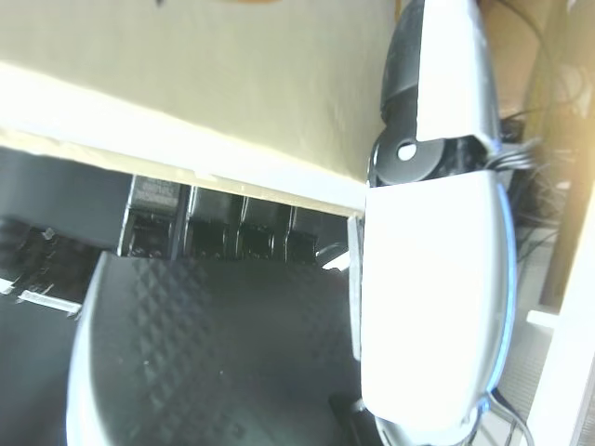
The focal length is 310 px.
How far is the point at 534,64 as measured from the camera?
1.930ft

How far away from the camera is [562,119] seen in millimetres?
586

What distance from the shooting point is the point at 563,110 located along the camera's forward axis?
58.6 centimetres

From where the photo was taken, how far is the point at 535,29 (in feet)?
1.97

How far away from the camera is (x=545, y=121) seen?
1.921 feet

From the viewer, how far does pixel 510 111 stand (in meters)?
0.58

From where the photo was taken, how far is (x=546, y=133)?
1.929ft

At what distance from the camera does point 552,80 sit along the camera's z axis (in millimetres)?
587
